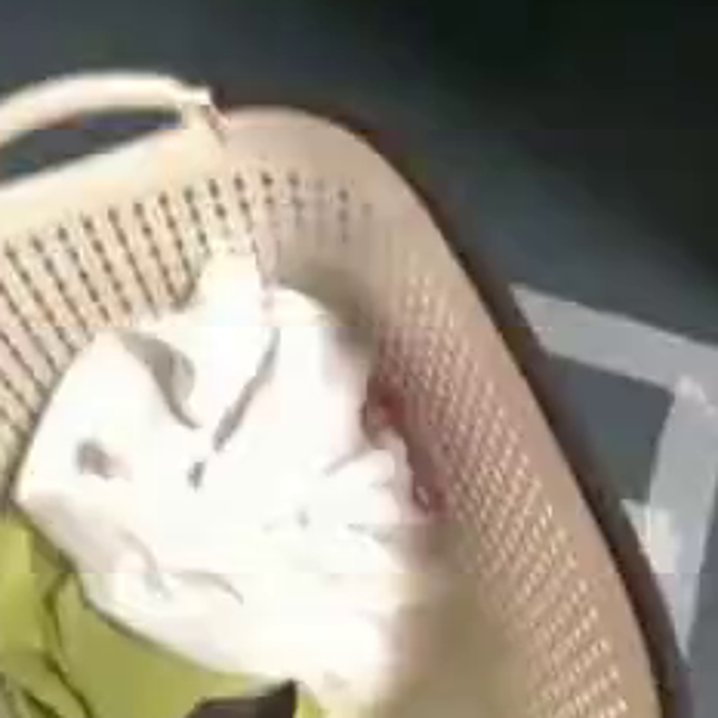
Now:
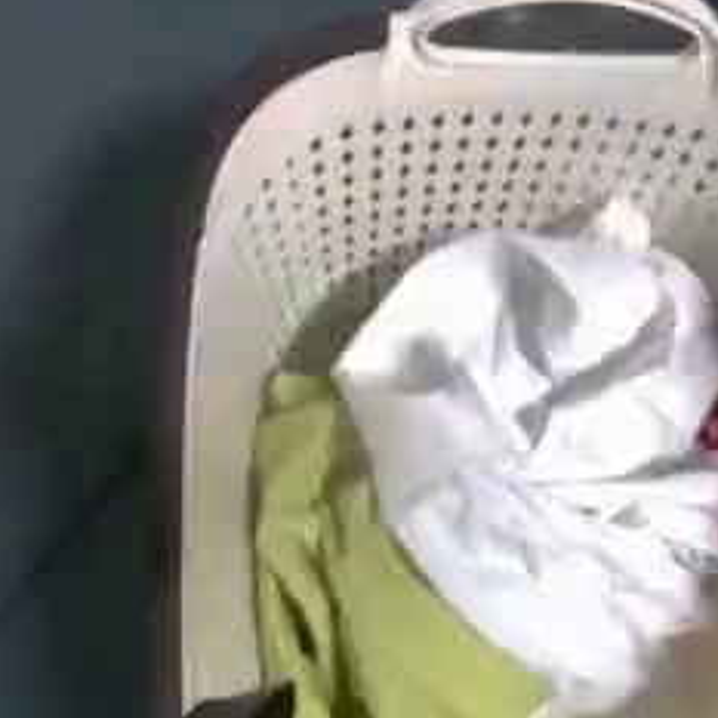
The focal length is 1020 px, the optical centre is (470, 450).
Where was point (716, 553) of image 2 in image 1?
[408, 519]
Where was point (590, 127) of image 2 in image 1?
[148, 211]
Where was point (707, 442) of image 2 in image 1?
[369, 427]
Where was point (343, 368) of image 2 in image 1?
[22, 492]
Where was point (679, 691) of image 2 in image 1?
[447, 659]
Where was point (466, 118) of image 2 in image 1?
[35, 242]
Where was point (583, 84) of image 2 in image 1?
[117, 178]
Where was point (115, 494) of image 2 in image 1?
out of view
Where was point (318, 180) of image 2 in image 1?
out of view
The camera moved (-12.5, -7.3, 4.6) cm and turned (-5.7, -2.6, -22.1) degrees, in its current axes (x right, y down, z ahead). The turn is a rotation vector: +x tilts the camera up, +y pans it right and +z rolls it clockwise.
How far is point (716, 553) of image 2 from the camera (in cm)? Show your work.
Same point in image 1: (408, 519)
Lens distortion: small
Without the rotation = (408, 519) rotated by (5.7, 2.6, 22.1) degrees = (451, 400)
Disparity in x = 451 - 716 = -265 px
Pixels from centre = 451 - 470 = -19 px
Depth = (focal length * move right - pixels from centre * move ahead) / disparity = (1020 * (-12.5) - (-19) * 4.6) / (-265) = (-12750 - (-87.4)) / (-265) = -12662.6 / (-265) = 47.8 cm
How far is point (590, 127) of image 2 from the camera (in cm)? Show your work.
Same point in image 1: (148, 211)
Lens distortion: small
Without the rotation = (148, 211) rotated by (5.7, 2.6, 22.1) degrees = (322, 8)
Disparity in x = 322 - 590 = -268 px
Pixels from centre = 322 - 470 = -148 px
Depth = (focal length * move right - pixels from centre * move ahead) / disparity = (1020 * (-12.5) - (-148) * 4.6) / (-268) = (-12750 - (-680.8)) / (-268) = -12069.2 / (-268) = 45.0 cm
